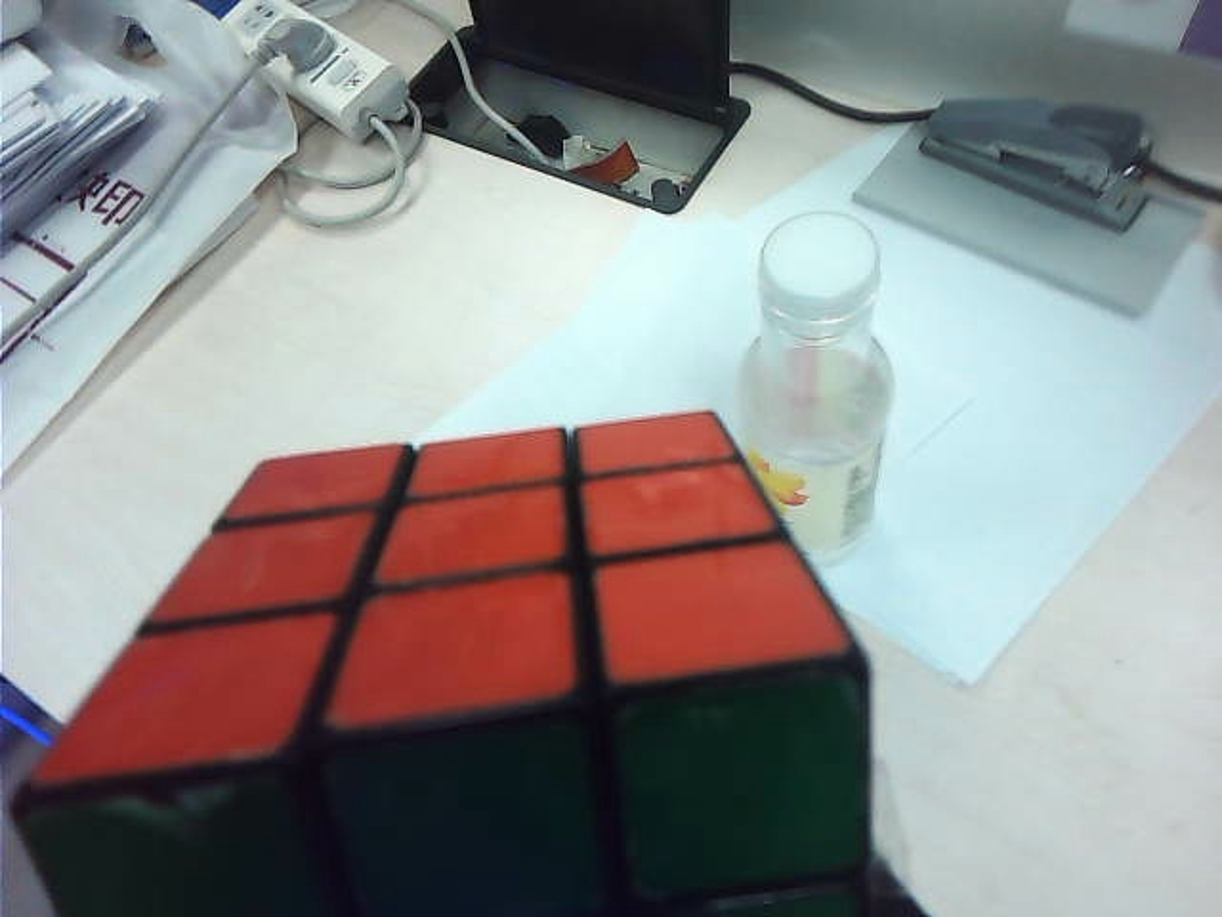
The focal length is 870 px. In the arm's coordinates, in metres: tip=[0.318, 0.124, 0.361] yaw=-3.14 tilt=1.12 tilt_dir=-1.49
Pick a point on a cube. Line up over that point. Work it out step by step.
Cube: at (493, 593)
Going straight down, the gripper lands at: (540, 793)
Offset right in the picture ≈ 0.002 m
Offset up in the picture ≈ 0.012 m
Picture right, in the arm's axes = (cos(yaw), sin(yaw)) = (cos(-3.14), sin(-3.14)) = (-1.000, -0.002)
Picture up, in the arm's axes = (-sin(yaw), cos(yaw)) = (0.002, -1.000)
Move = offset right × picture right + offset up × picture up = 0.002 × (-1.000, -0.002) + 0.012 × (0.002, -1.000) = (-0.002, -0.012) m
Target = tip + move = (0.318, 0.124) + (-0.002, -0.012) = (0.316, 0.112) m
Distance to move = √((-0.002)² + (-0.012)²) = 0.012 m
Already lined up (within 0.02 m)? 0.012 < 0.02, so yes
